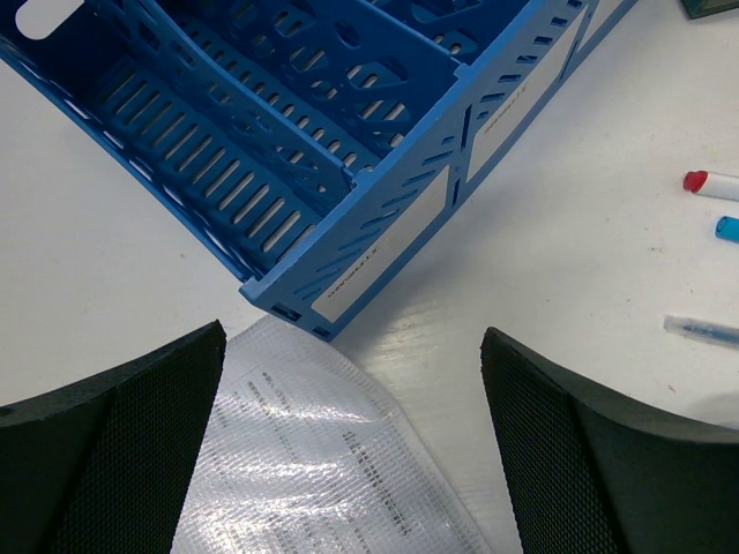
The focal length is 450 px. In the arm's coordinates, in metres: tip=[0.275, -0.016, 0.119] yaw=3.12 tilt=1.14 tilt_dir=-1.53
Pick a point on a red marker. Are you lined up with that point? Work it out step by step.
Red marker: pixel (717, 185)
Where the gripper would land if lowered vertically: (384, 362)
Gap right in the image ≈ 0.189 m
Gap up in the image ≈ 0.097 m
Image right, in the arm's axes = (cos(yaw), sin(yaw)) = (cos(3.12), sin(3.12)) = (-1.000, 0.022)
Image up, in the arm's axes = (-sin(yaw), cos(yaw)) = (-0.022, -1.000)
Move = gap right * image right + gap up * image up = 0.189 * (-1.000, 0.022) + 0.097 * (-0.022, -1.000) = (-0.191, -0.093) m
Goal = tip + move = (0.275, -0.016) + (-0.191, -0.093) = (0.084, -0.109) m
Length of the move = sqrt((-0.191)^2 + (-0.093)^2) = 0.212 m
Lined up (within 0.02 m)? 0.212 >= 0.02, so no
